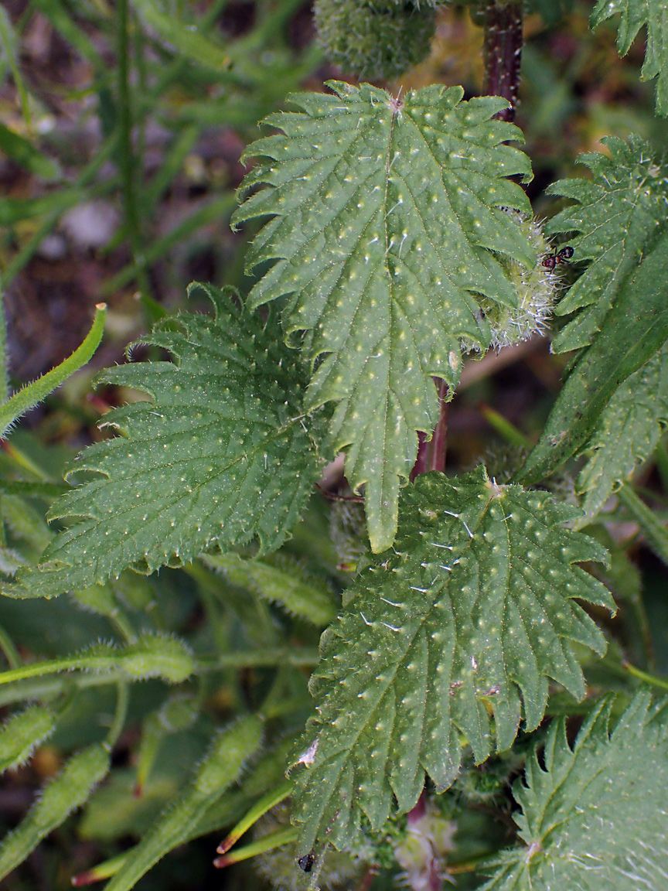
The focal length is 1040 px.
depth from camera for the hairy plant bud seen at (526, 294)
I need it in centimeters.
Maybe 10.6 cm.
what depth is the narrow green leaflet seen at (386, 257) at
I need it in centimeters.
It's 10.1 cm away.
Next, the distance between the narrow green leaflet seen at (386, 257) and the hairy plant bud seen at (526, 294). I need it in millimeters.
Looks like 16 mm.
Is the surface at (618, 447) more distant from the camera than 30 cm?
No.
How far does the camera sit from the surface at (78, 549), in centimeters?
About 10.2 cm from the camera.
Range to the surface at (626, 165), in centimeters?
Somewhere near 11.1 cm.
